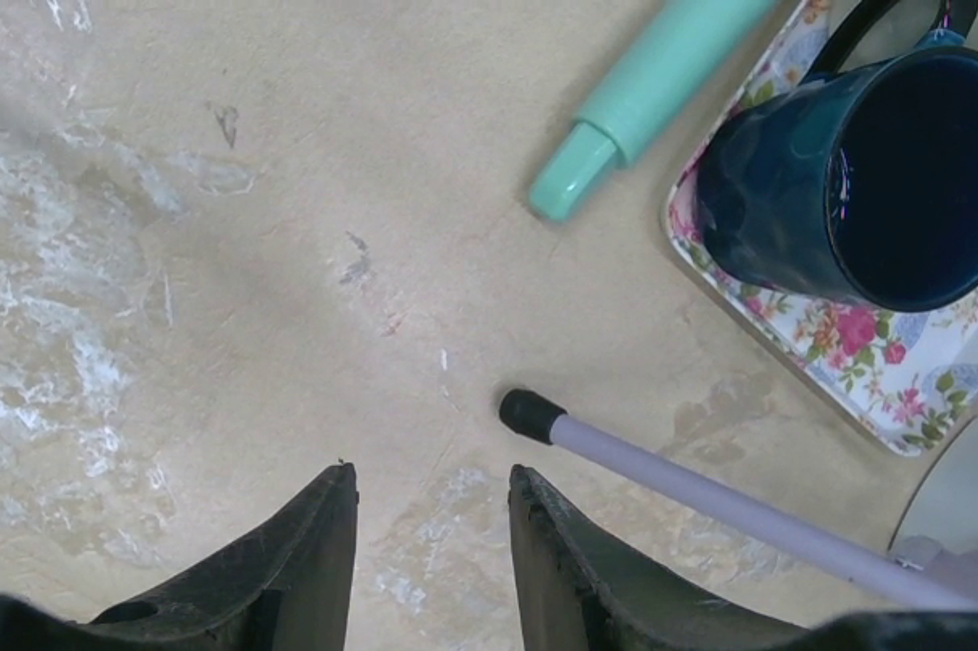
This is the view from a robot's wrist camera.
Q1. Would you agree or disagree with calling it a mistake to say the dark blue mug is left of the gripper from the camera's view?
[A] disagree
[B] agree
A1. [B]

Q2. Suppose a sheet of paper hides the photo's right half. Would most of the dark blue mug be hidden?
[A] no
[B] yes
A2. [B]

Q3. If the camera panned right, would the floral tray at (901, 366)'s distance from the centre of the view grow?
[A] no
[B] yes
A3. [A]

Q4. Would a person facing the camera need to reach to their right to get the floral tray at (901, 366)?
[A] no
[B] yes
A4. [A]

